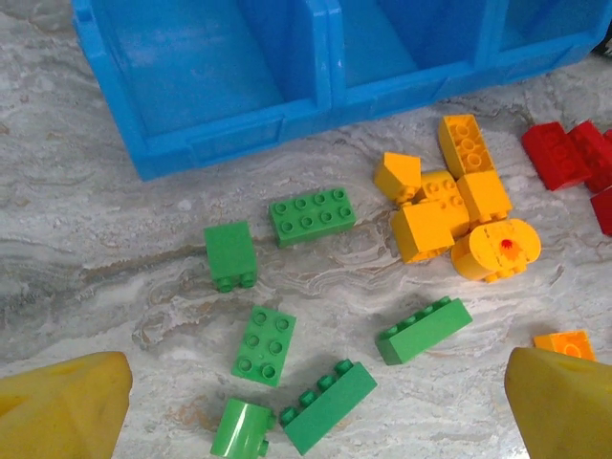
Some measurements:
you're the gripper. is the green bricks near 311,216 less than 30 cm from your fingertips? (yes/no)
yes
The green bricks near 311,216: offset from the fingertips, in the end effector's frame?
left by 0.3 cm, down by 4.6 cm, forward by 20.2 cm
